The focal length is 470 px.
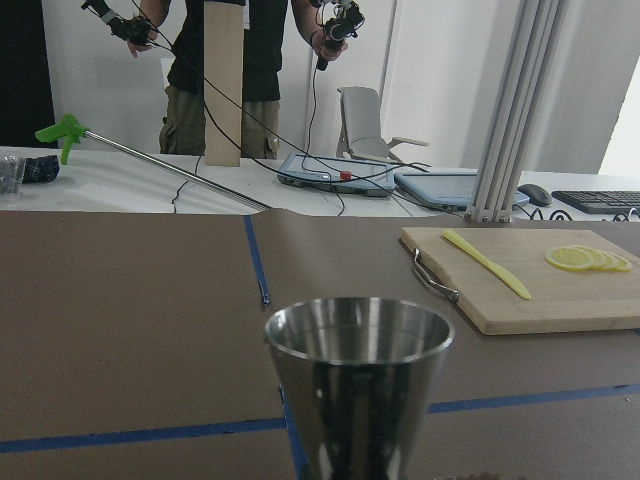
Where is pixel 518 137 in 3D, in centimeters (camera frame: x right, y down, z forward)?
(29.7, -15.8, 69.8)

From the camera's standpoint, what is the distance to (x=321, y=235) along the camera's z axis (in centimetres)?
65.3

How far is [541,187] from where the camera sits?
4.627 ft

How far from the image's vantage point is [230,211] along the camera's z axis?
3.182 ft

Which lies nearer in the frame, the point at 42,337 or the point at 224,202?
the point at 42,337

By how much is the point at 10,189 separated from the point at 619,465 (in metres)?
0.992

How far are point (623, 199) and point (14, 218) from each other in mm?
1460

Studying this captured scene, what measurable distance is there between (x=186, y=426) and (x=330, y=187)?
0.865 m

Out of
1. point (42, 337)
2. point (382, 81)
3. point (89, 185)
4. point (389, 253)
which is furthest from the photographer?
point (382, 81)

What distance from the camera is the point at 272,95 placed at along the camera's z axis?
1609 millimetres

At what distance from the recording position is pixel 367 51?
251.7 centimetres

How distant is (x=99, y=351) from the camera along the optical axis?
0.389 metres

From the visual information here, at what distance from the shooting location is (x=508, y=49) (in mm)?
662

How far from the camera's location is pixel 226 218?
67.4 centimetres

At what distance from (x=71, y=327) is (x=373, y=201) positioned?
80.6 centimetres

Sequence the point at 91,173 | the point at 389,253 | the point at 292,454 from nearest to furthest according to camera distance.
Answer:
the point at 292,454 < the point at 389,253 < the point at 91,173

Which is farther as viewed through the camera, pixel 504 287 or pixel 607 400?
pixel 504 287

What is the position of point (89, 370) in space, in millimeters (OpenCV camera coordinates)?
(-183, 101, 368)

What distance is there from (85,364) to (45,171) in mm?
781

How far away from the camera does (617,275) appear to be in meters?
0.598

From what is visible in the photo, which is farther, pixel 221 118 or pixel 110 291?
pixel 221 118

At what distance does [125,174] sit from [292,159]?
42.4 cm

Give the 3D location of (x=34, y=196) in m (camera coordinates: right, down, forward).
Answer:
(-0.572, -0.092, 0.928)
